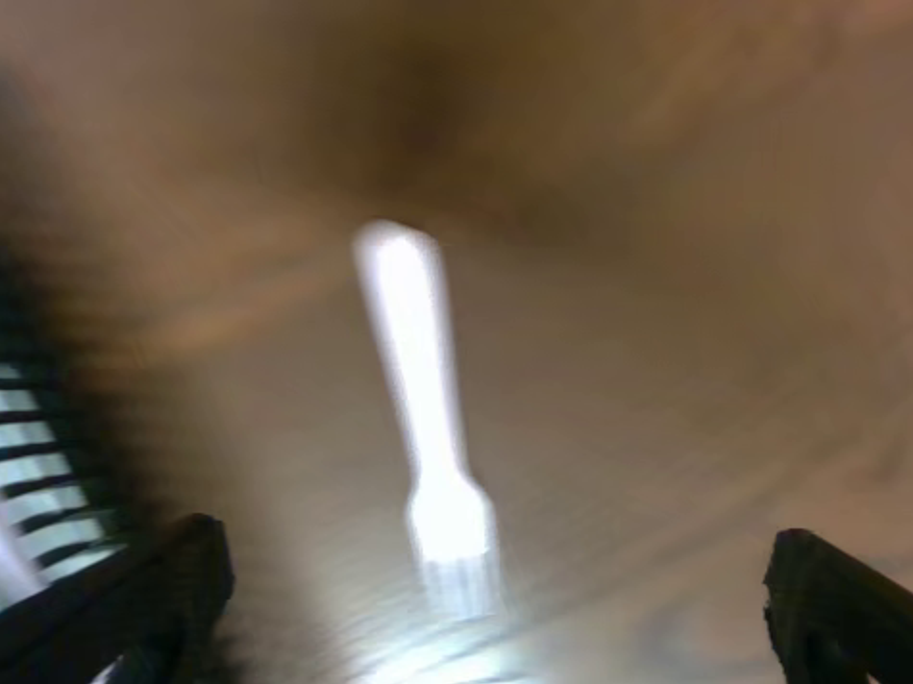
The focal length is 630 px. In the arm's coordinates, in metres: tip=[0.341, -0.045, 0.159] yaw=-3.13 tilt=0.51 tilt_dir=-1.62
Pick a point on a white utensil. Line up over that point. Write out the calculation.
White utensil: at (450, 517)
Where the gripper would land: (481, 461)
Gap right in the picture ≈ -0.013 m
Gap up in the picture ≈ -0.024 m
Picture right, in the arm's axes = (cos(yaw), sin(yaw)) = (cos(-3.13), sin(-3.13)) = (-1.000, -0.012)
Picture up, in the arm's axes = (-sin(yaw), cos(yaw)) = (0.012, -1.000)
Move = gap right × picture right + gap up × picture up = -0.013 × (-1.000, -0.012) + (-0.024) × (0.012, -1.000) = (0.013, 0.024) m
Target = tip + move = (0.341, -0.045) + (0.013, 0.024) = (0.354, -0.021) m
Distance to move = √(0.013² + 0.024²) = 0.027 m
Lined up before the move (within 0.02 m)? 0.027 ≥ 0.02, so no
